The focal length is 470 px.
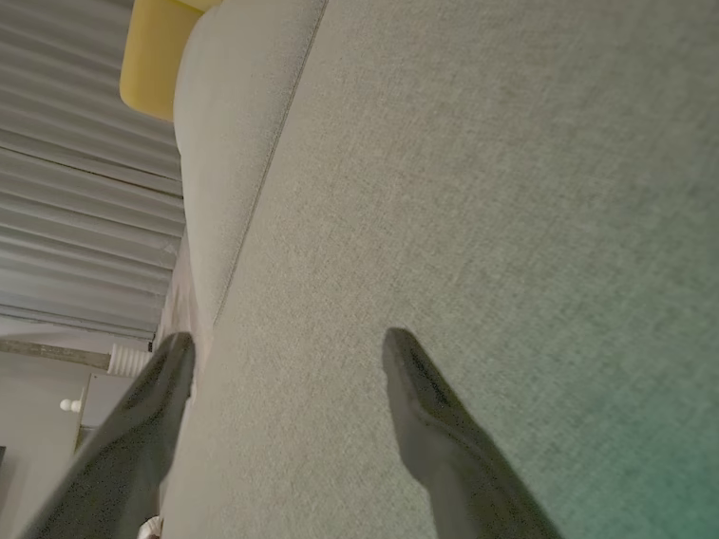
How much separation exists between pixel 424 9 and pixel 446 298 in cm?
13.2

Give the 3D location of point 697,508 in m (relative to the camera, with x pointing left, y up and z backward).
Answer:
(-0.065, -0.046, -0.095)

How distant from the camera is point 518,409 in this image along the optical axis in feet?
0.424

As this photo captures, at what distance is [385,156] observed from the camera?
0.689ft

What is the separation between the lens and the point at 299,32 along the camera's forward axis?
55.1 cm

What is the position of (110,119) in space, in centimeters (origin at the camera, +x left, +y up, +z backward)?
(179.7, 110.4, -323.7)

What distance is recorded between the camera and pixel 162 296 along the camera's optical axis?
12.713 feet

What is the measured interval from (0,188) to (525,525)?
13.494ft

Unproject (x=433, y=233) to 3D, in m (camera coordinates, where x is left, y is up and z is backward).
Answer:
(-0.025, 0.012, -0.170)

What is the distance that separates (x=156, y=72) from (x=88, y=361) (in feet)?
6.877

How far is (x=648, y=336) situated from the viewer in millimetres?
110

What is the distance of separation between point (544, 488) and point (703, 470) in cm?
3.4

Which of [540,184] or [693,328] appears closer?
[693,328]

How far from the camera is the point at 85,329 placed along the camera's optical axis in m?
3.757

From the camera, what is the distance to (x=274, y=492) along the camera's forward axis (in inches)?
8.71

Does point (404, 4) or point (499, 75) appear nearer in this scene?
point (499, 75)

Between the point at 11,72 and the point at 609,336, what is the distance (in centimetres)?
391.8

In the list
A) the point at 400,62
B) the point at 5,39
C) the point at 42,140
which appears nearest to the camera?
the point at 400,62

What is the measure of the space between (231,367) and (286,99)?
360mm

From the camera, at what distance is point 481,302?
14.7 centimetres

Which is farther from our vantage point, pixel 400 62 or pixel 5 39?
pixel 5 39

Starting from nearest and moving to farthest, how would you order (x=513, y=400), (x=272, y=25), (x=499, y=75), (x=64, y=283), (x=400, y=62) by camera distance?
(x=513, y=400), (x=499, y=75), (x=400, y=62), (x=272, y=25), (x=64, y=283)

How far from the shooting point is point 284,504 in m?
0.211
